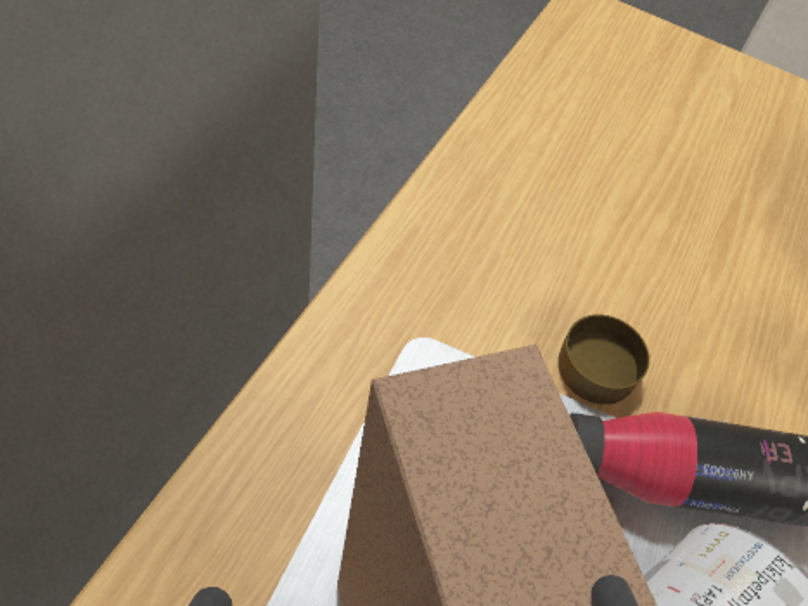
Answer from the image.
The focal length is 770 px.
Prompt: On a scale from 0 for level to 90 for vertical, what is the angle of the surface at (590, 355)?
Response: 0 deg

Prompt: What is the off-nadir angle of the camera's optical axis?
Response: 36 deg

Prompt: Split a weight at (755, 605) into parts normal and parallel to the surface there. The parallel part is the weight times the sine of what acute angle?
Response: 7 deg

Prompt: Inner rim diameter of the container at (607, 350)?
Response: 4 centimetres

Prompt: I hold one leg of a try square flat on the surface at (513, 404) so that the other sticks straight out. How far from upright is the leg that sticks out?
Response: 0 deg

